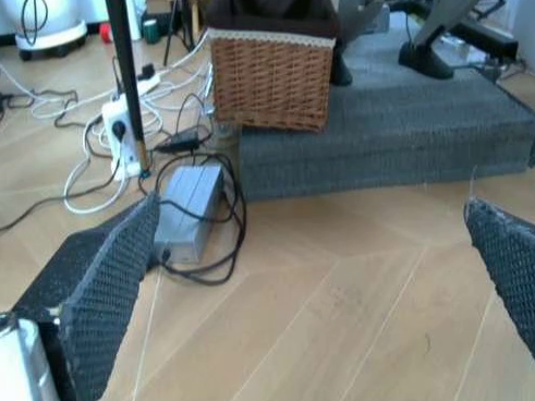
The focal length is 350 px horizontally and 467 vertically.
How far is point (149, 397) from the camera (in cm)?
58.5
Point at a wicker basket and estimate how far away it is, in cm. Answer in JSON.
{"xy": [270, 74], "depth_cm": 86.0}
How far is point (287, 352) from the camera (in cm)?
62.5
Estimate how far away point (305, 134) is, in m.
0.92
